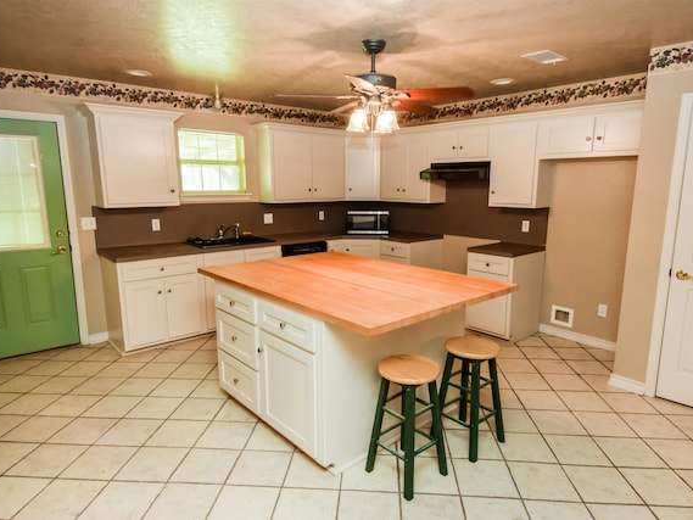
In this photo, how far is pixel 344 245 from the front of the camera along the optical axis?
16.4 feet

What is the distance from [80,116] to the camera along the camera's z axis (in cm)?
378

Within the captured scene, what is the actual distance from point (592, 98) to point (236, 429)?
13.0ft

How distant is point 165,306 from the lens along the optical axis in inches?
153

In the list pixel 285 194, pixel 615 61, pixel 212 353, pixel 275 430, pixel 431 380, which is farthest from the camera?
pixel 285 194

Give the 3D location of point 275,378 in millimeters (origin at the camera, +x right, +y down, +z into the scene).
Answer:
(-403, 675, 2435)

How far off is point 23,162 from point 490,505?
4229 mm

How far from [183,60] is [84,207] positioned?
5.71 ft

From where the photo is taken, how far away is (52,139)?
3678mm

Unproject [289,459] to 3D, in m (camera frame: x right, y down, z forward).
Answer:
(-0.32, 1.10, 2.35)

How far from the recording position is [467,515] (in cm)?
195

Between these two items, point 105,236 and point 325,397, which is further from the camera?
point 105,236

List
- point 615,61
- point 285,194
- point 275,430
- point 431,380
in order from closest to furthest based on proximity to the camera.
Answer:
point 431,380 → point 275,430 → point 615,61 → point 285,194

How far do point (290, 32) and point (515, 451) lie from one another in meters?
2.74

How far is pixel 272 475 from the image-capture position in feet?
7.33

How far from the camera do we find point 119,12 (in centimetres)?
220

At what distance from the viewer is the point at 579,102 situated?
3.84 m

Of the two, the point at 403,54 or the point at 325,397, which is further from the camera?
the point at 403,54

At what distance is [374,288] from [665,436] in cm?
201

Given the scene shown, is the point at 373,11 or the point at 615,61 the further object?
the point at 615,61

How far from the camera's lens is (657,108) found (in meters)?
2.81

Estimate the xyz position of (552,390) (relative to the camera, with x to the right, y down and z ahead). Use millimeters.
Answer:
(1525, 965, 3131)

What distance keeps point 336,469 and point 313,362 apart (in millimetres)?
610
